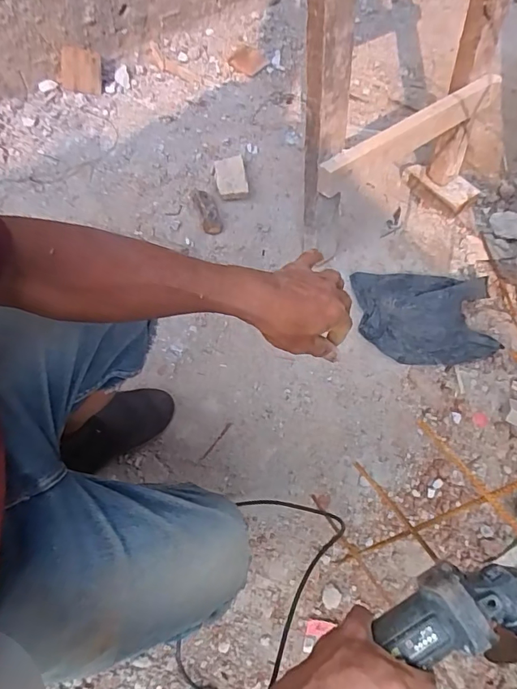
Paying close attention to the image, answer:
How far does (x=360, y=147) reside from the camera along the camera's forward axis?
0.788 meters

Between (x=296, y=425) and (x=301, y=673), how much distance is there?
1.504 ft

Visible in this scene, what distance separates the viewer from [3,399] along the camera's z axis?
43.4 cm

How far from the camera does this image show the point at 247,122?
115.9 centimetres

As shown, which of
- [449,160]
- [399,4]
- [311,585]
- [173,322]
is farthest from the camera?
[399,4]

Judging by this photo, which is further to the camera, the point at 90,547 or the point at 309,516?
the point at 309,516

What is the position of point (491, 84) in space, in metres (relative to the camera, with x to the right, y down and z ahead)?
(0.458, -0.511, 0.891)

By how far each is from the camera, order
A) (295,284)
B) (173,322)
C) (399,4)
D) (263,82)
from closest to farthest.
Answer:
(295,284)
(173,322)
(263,82)
(399,4)

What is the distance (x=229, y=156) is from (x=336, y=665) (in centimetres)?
100.2

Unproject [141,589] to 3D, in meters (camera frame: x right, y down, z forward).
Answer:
(-0.119, 0.248, 0.460)

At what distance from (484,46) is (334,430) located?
30.43 inches

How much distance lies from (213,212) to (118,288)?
2.047 feet

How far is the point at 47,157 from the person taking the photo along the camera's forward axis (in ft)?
3.419

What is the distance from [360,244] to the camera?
1.029 metres

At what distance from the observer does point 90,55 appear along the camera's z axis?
1.098 m

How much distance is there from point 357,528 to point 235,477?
230 mm

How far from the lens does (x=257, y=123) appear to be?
1.163 m

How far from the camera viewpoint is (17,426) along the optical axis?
442mm

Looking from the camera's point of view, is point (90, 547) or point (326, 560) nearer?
point (90, 547)

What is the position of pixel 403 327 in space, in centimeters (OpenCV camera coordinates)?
(29.4, -3.5, 91.9)

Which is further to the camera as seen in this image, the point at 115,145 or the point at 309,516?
the point at 115,145

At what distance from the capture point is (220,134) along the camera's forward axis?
1122 millimetres

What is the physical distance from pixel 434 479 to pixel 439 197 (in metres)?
0.650
